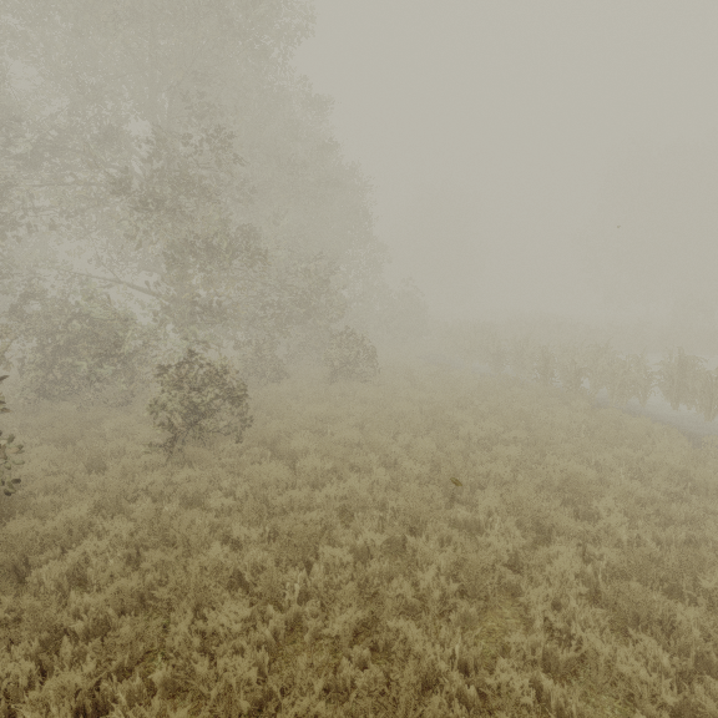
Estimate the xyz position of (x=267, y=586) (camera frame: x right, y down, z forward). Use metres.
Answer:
(-1.15, 2.88, 5.02)

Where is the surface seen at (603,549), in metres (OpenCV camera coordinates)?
(3.32, 2.57, 5.22)

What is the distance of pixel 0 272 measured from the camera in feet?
45.8

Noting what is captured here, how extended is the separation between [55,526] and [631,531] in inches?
348

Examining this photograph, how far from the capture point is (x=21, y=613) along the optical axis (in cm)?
461

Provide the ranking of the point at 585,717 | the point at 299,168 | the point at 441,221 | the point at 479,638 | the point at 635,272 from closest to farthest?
1. the point at 585,717
2. the point at 479,638
3. the point at 299,168
4. the point at 635,272
5. the point at 441,221

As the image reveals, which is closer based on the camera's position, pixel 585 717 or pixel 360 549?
pixel 585 717

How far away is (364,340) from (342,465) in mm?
8347

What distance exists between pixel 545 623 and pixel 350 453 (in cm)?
531

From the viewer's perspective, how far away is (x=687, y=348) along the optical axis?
2152 cm

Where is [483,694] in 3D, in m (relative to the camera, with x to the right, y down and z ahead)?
(1.21, 3.26, 3.75)

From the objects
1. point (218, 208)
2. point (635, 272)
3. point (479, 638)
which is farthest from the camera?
point (635, 272)

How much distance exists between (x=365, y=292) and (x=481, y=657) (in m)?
21.6

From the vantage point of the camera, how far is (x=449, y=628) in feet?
14.5

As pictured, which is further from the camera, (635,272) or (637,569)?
(635,272)

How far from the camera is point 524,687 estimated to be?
3.42 meters

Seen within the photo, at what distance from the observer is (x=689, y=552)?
505 cm

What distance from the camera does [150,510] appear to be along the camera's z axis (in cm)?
649
